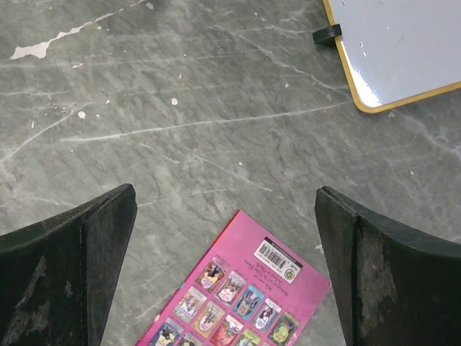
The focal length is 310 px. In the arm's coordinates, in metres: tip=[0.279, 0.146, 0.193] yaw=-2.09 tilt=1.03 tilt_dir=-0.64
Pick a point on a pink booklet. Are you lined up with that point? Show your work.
Pink booklet: at (251, 294)
Where the gripper would land if lowered straight down: (201, 192)
Offset right in the picture: about 0.053 m
Offset up in the picture: about -0.105 m
Picture right, in the arm's axes = (cos(yaw), sin(yaw)) = (cos(-2.09), sin(-2.09)) = (-0.496, -0.868)
Picture up, in the arm's axes = (-sin(yaw), cos(yaw)) = (0.868, -0.496)
Move = offset right * picture right + offset up * picture up = 0.053 * (-0.496, -0.868) + (-0.105) * (0.868, -0.496) = (-0.117, 0.006) m
Target = tip + move = (0.279, 0.146) + (-0.117, 0.006) = (0.162, 0.152) m
Distance to move = sqrt((-0.117)^2 + 0.006^2) = 0.117 m
Lined up (within 0.02 m)? 0.117 >= 0.02, so no
